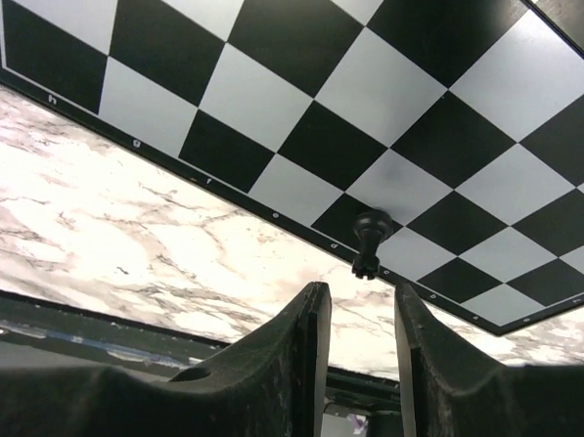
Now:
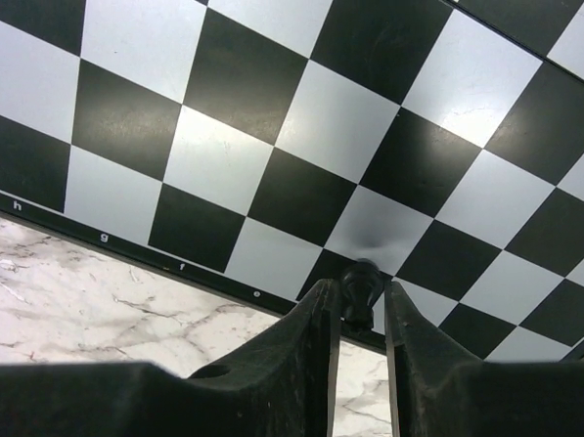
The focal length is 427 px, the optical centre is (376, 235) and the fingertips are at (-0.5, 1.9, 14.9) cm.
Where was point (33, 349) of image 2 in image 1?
[62, 209]
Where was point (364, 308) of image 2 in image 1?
[373, 258]
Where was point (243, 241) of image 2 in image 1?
[269, 172]
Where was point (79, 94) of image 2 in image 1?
[120, 11]
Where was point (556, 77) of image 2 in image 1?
out of view
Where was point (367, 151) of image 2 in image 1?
[404, 121]
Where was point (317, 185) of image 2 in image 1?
[349, 140]
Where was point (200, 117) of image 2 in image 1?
[242, 58]
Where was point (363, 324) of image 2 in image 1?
[370, 271]
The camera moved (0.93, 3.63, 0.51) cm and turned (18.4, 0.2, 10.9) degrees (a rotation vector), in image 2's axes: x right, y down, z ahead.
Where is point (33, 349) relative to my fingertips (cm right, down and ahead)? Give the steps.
In image 1: (62, 209)
Lens distortion: small
With the camera's turn undone = (62, 209) rotated by (-18.4, -0.2, -10.9) degrees = (56, 413)
Parallax in y = 413 - 349 = 64 px
Pixels from centre = 413 - 235 = 178 px
Depth = (focal length * move down - pixels from centre * move ahead) / parallax = (427 * 3.63 - 178 * 0.51) / 64 = (1550.01 - 90.78) / 64 = 1459.23 / 64 = 22.8 cm
Right of the camera ≈ -18.6 cm
Down from the camera ≈ 6.2 cm
From the fingertips = (right, down, depth) - fingertips = (-18.6, 6.2, 22.8) - (-0.5, 1.9, 14.9) = (-18.1, 4.3, 7.9) cm
Is that point where the fingertips would close? no
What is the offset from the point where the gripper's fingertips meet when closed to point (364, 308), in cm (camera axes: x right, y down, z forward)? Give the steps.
In image 1: (373, 258)
Lens distortion: small
With the camera's turn undone = (373, 258) rotated by (-18.4, -0.2, -10.9) degrees = (390, 402)
Parallax in y = 402 - 308 = 94 px
Pixels from centre = 402 - 235 = 167 px
Depth = (focal length * move down - pixels from centre * move ahead) / parallax = (427 * 3.63 - 167 * 0.51) / 94 = (1550.01 - 85.17) / 94 = 1464.84 / 94 = 15.6 cm
Right of the camera = (x - centre x) * depth / focal length = (364 - 376) * 15.6 / 427 = -0.4 cm
Down from the camera = (y - centre y) * depth / focal length = (308 - 235) * 15.6 / 427 = 2.7 cm
From the fingertips = (right, down, depth) - fingertips = (-0.4, 2.7, 15.6) - (-0.5, 1.9, 14.9) = (0.1, 0.8, 0.7) cm
Is that point where the fingertips would close? yes
